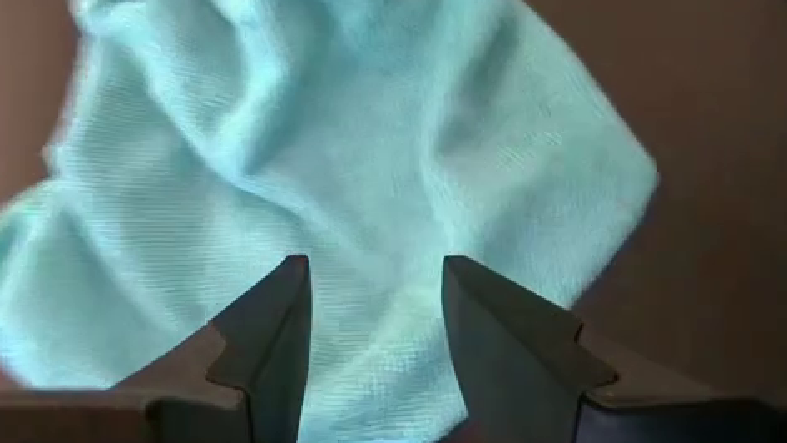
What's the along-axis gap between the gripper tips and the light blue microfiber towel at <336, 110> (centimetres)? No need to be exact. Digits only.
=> 8
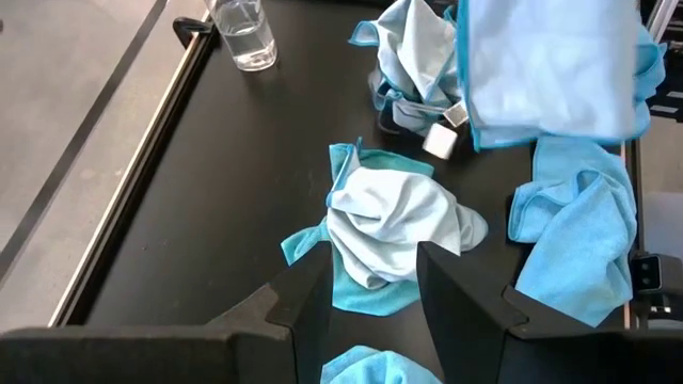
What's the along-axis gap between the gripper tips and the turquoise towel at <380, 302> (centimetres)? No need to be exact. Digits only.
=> 28
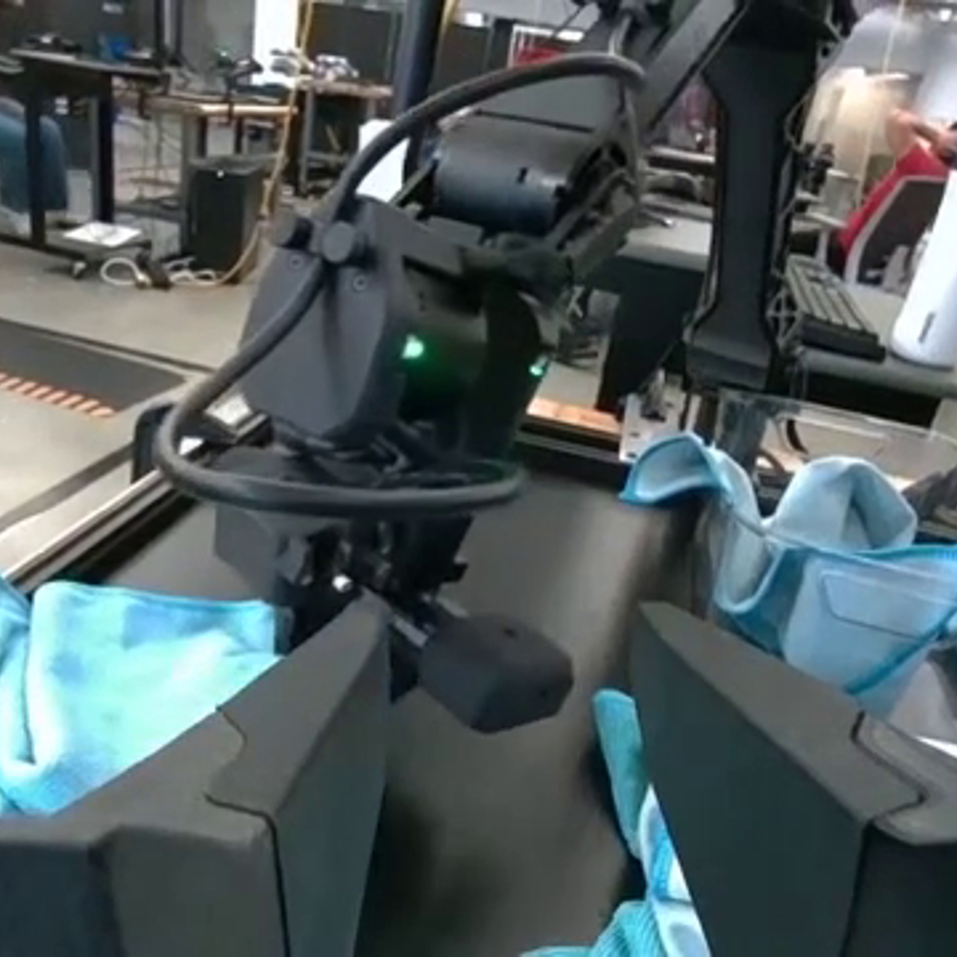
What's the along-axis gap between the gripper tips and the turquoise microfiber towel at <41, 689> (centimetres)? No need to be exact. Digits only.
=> 20
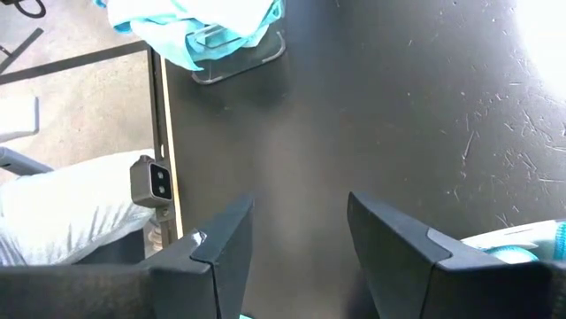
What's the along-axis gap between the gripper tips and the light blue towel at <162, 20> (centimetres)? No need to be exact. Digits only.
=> 25
